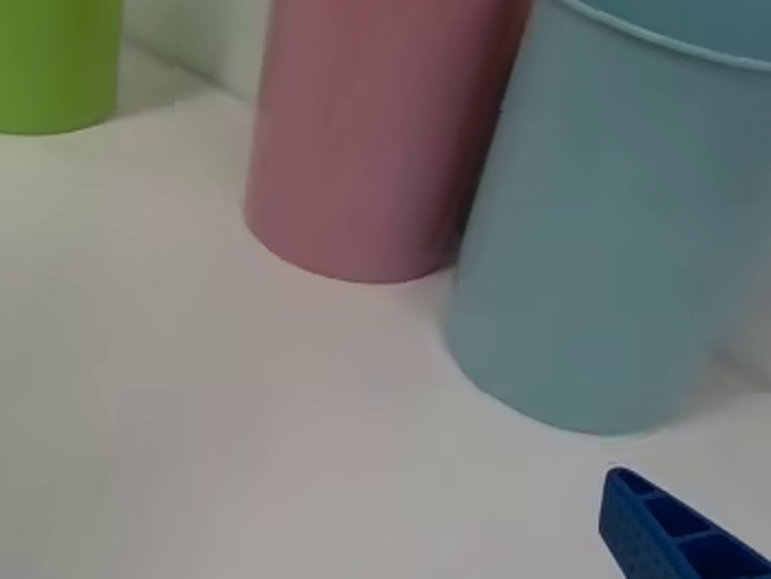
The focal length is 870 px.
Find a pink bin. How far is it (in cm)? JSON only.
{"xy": [392, 43], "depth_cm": 47.9}
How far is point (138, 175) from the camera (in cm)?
64.8
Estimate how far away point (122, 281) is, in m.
0.539
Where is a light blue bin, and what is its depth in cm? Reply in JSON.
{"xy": [632, 171], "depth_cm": 40.8}
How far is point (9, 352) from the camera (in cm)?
47.1
